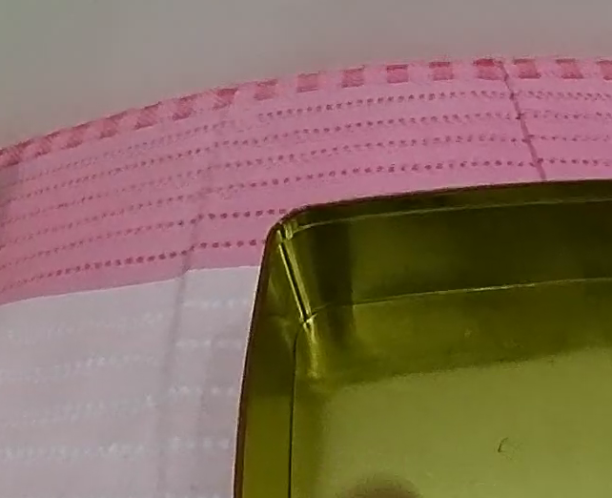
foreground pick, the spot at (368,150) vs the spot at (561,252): the spot at (561,252)
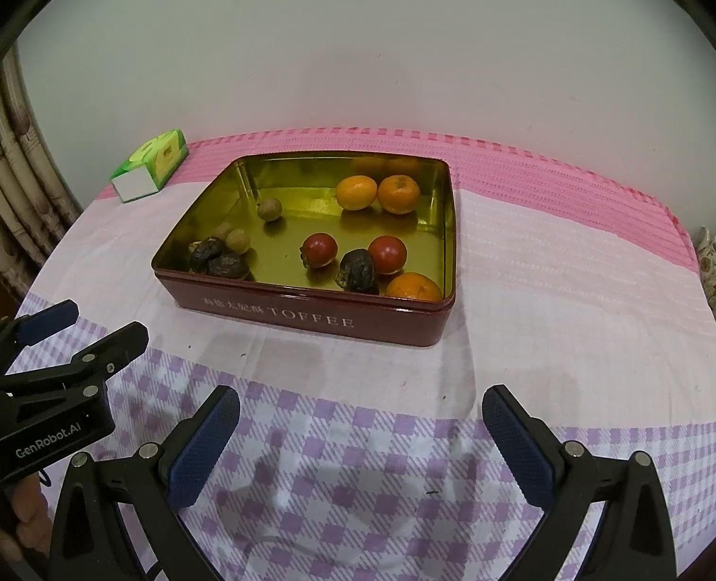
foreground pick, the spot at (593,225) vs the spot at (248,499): the spot at (248,499)
